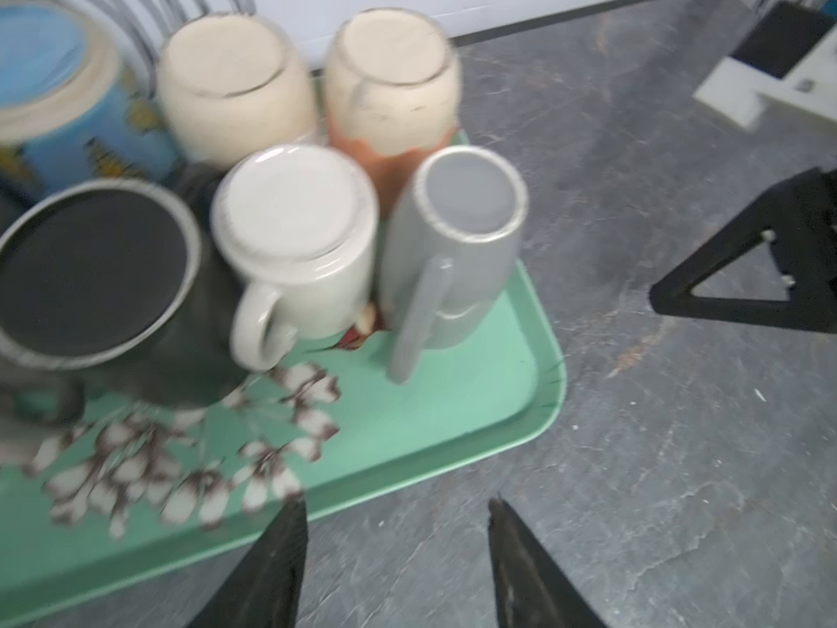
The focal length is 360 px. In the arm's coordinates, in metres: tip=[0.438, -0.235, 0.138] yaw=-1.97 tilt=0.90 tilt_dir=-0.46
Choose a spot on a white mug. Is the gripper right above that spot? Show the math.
White mug: at (295, 201)
Going straight down, the gripper lands at: (381, 497)
Error right in the image ≈ -0.048 m
Error up in the image ≈ 0.127 m
Image right, in the arm's axes = (cos(yaw), sin(yaw)) = (cos(-1.97), sin(-1.97)) = (-0.389, -0.921)
Image up, in the arm's axes = (-sin(yaw), cos(yaw)) = (0.921, -0.389)
Move = error right · image right + error up · image up = -0.048 · (-0.389, -0.921) + 0.127 · (0.921, -0.389) = (0.136, -0.005) m
Target = tip + move = (0.438, -0.235) + (0.136, -0.005) = (0.574, -0.240) m
Length of the move = √(0.136² + (-0.005)²) = 0.136 m
Lined up (within 0.02 m)? 0.136 ≥ 0.02, so no
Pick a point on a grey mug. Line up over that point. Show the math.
Grey mug: at (461, 213)
Going straight down, the gripper lands at: (381, 497)
Error right in the image ≈ 0.030 m
Error up in the image ≈ 0.111 m
Image right, in the arm's axes = (cos(yaw), sin(yaw)) = (cos(-1.97), sin(-1.97)) = (-0.389, -0.921)
Image up, in the arm's axes = (-sin(yaw), cos(yaw)) = (0.921, -0.389)
Move = error right · image right + error up · image up = 0.030 · (-0.389, -0.921) + 0.111 · (0.921, -0.389) = (0.091, -0.071) m
Target = tip + move = (0.438, -0.235) + (0.091, -0.071) = (0.529, -0.306) m
Length of the move = √(0.091² + (-0.071)²) = 0.115 m
Lined up before moving (within 0.02 m)? 0.115 ≥ 0.02, so no
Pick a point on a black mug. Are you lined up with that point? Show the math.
Black mug: at (105, 294)
Going straight down, the gripper lands at: (381, 497)
Error right in the image ≈ -0.113 m
Error up in the image ≈ 0.070 m
Image right, in the arm's axes = (cos(yaw), sin(yaw)) = (cos(-1.97), sin(-1.97)) = (-0.389, -0.921)
Image up, in the arm's axes = (-sin(yaw), cos(yaw)) = (0.921, -0.389)
Move = error right · image right + error up · image up = -0.113 · (-0.389, -0.921) + 0.070 · (0.921, -0.389) = (0.108, 0.077) m
Target = tip + move = (0.438, -0.235) + (0.108, 0.077) = (0.546, -0.158) m
Length of the move = √(0.108² + 0.077²) = 0.133 m
Lined up (within 0.02 m)? 0.133 ≥ 0.02, so no
